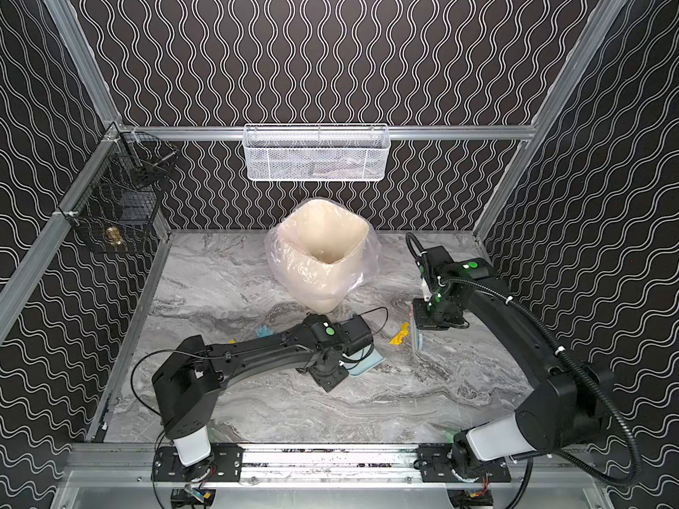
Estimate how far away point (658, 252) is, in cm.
60.8
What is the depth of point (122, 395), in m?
0.867
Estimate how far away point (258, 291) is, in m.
1.068
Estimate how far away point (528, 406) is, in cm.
46.6
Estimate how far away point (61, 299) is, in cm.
73.9
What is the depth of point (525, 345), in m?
0.475
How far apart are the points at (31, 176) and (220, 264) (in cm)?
56.5
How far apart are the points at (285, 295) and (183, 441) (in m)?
0.555
